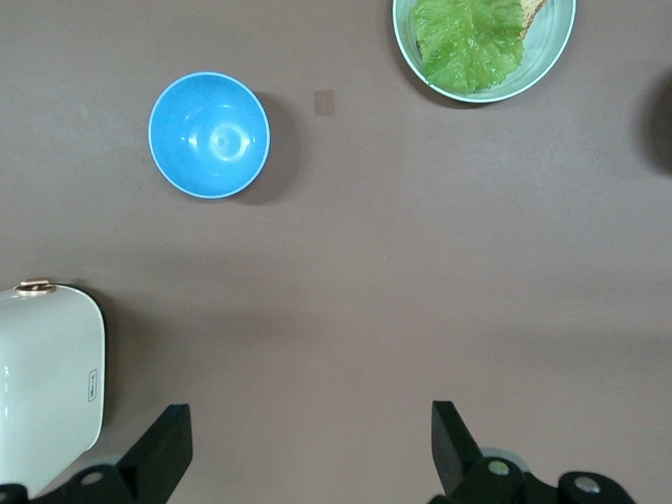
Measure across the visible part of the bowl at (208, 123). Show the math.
Actual span ≈ 13.5 cm
Opposite edges: (208, 71), (208, 197)
Span in the image = 197 - 71 = 126 px
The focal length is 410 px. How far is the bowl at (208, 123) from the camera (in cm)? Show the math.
Distance = focal length * actual span / span in the image = 410 * 13.5 / 126 = 43.9 cm
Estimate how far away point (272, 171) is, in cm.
50.1
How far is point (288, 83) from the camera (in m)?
0.485
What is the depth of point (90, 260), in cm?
52.6
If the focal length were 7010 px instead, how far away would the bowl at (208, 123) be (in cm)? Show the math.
Distance = focal length * actual span / span in the image = 7010 * 13.5 / 126 = 751.1 cm
